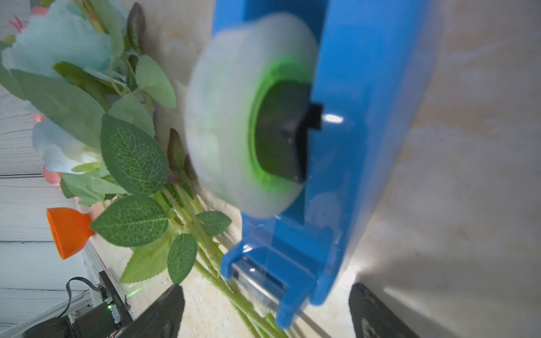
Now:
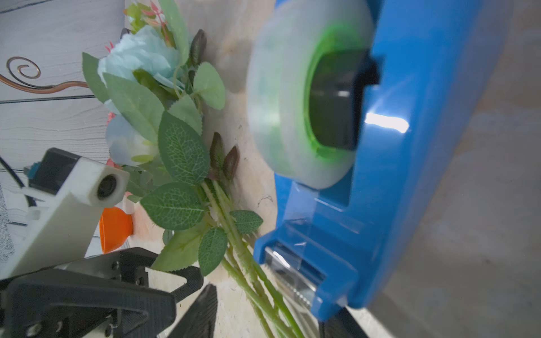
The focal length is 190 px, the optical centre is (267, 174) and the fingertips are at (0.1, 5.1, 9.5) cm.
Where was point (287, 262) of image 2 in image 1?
[252, 279]
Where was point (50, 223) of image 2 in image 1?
out of view
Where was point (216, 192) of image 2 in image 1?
[179, 196]
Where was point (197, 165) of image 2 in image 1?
[154, 171]
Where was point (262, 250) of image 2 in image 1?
[228, 267]
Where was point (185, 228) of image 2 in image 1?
[149, 241]
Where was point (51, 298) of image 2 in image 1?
out of view
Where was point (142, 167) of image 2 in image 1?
[89, 175]
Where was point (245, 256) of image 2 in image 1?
[217, 258]
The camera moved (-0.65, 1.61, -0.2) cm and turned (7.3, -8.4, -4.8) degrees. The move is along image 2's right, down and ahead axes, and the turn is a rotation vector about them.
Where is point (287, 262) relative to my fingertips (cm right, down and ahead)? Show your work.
In image 1: (252, 279)
Lens distortion: small
With the camera's turn undone = (252, 279) rotated by (-7.3, 8.4, 4.8) degrees = (269, 312)
Parallax in y = 312 - 262 = 50 px
Pixels from centre = 312 - 174 = 138 px
Depth = (focal length * move down - pixels from centre * move ahead) / parallax = (190 * 1.61 - 138 * (-0.2)) / 50 = (305.9 - (-27.6)) / 50 = 333.5 / 50 = 6.7 cm
Right of the camera ≈ 0.7 cm
Down from the camera ≈ 2.9 cm
From the fingertips = (right, down, depth) - fingertips = (0.7, 2.9, 6.7) - (0.1, 5.1, 9.5) = (0.6, -2.2, -2.8) cm
Is that point where the fingertips would close? no
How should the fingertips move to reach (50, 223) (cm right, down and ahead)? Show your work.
In image 1: out of view, so can't triangulate
Estimated depth ≈ 13.1 cm
Right of the camera ≈ -15.0 cm
Down from the camera ≈ 3.1 cm
From the fingertips = (right, down, depth) - fingertips = (-15.0, 3.1, 13.1) - (0.1, 5.1, 9.5) = (-15.1, -2.0, 3.6) cm
Is that point where the fingertips would close? no
